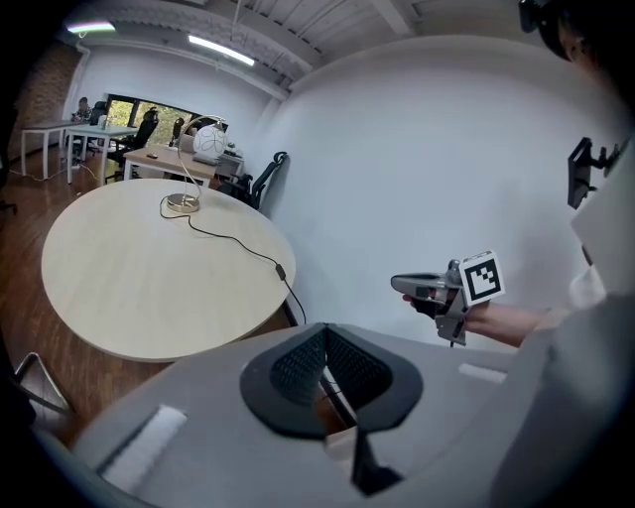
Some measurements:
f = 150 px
How far off is the lamp at (208, 143) from whoever took this picture (centimetres)? Number only. Answer: 39.3
Of pixel (303, 316) and pixel (411, 246), which has the smaller depth? Answer: pixel (411, 246)
